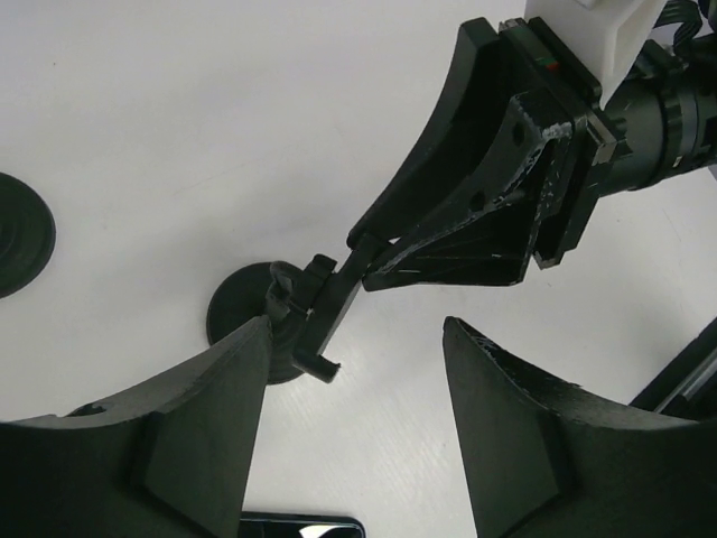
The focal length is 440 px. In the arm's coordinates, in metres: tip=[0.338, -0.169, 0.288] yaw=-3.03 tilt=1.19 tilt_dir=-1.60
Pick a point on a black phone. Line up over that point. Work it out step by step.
Black phone: pixel (280, 521)
Going straight down, the gripper lands at: (315, 348)
Error right in the image ≈ 0.017 m (as if seen from straight overhead; perspective puts the point's pixel left of the landing spot)
Error up in the image ≈ -0.125 m
Image right, in the arm's axes = (cos(yaw), sin(yaw)) = (cos(-3.03), sin(-3.03)) = (-0.994, -0.111)
Image up, in the arm's axes = (-sin(yaw), cos(yaw)) = (0.111, -0.994)
Move = error right × image right + error up × image up = 0.017 × (-0.994, -0.111) + (-0.125) × (0.111, -0.994) = (-0.031, 0.122) m
Goal = tip + move = (0.338, -0.169) + (-0.031, 0.122) = (0.307, -0.047) m
Distance to move = √((-0.031)² + 0.122²) = 0.126 m
Lined up already (within 0.02 m)? 0.126 ≥ 0.02, so no
